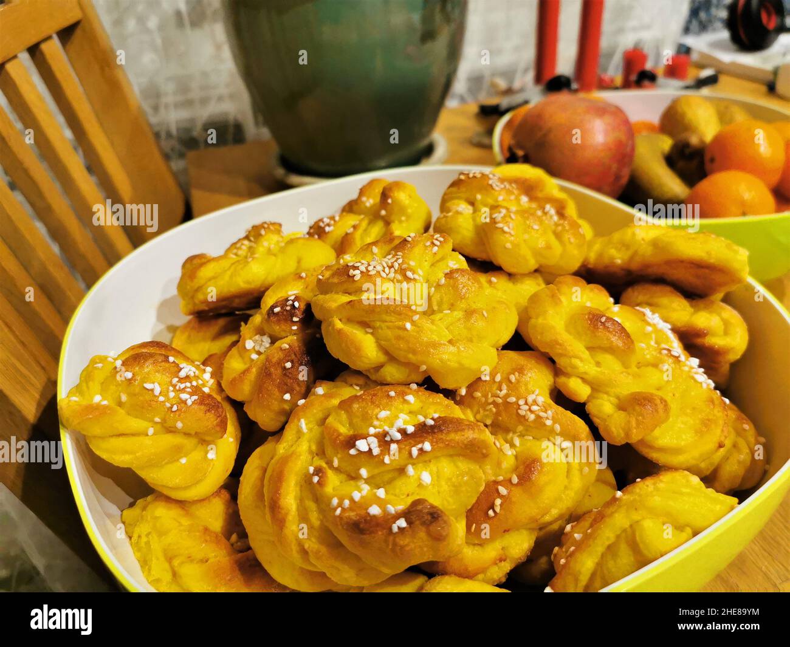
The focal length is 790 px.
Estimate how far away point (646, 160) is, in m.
0.76
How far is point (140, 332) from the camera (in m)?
0.60
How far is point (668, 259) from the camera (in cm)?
51.5
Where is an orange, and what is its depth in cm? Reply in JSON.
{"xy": [731, 195], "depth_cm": 64.8}
